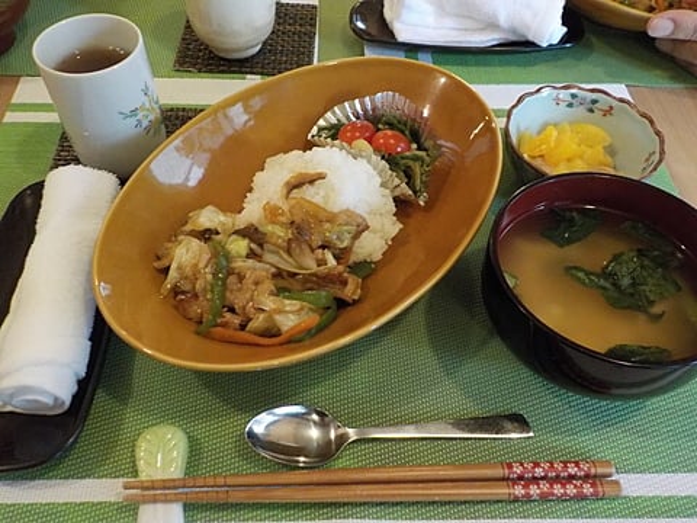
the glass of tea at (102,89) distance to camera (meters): 0.566
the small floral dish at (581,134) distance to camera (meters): 0.622
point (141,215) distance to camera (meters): 0.555
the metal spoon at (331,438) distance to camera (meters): 0.505
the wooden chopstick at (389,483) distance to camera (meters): 0.485
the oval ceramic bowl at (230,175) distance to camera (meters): 0.606
